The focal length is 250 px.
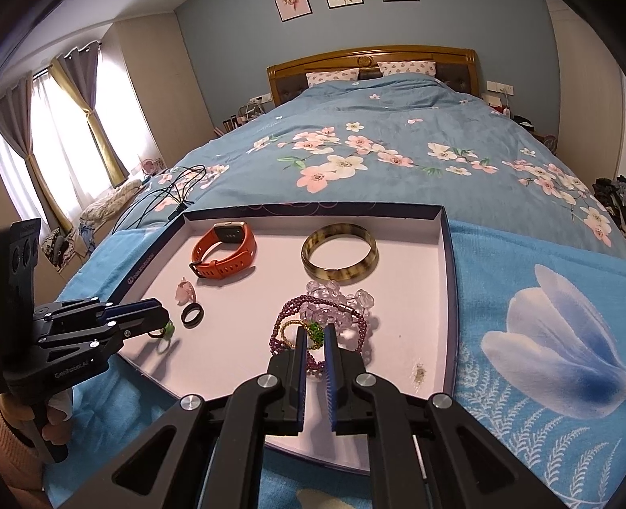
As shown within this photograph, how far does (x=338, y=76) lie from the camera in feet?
5.117

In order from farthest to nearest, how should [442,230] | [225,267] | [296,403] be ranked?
[225,267], [442,230], [296,403]

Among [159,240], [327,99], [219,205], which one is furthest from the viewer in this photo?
[327,99]

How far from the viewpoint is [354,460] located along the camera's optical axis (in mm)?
91

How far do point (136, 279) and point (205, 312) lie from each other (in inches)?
4.53

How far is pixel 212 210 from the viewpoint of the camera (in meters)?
0.270

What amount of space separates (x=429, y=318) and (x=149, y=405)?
0.214m

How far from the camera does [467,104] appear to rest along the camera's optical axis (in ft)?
3.348

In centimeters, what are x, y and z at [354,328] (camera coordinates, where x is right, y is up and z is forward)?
(2.5, -4.5, 14.4)

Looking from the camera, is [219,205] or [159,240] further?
[219,205]

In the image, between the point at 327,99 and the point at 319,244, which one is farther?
the point at 327,99

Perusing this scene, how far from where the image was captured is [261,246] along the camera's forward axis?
239 millimetres

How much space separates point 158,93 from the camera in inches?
68.04

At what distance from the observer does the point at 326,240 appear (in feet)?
0.722

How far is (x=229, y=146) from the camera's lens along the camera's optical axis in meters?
1.030

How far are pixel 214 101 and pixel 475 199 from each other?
113.93 inches

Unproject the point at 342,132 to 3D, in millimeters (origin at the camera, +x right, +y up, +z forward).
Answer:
(89, 375, 689)

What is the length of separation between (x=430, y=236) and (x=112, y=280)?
400mm

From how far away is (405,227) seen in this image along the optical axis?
0.197m

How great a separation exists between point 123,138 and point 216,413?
282.8 centimetres

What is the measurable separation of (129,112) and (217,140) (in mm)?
1630

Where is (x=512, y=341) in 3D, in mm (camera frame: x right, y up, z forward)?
(127, -52, 111)

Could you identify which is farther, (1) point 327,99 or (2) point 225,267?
(1) point 327,99
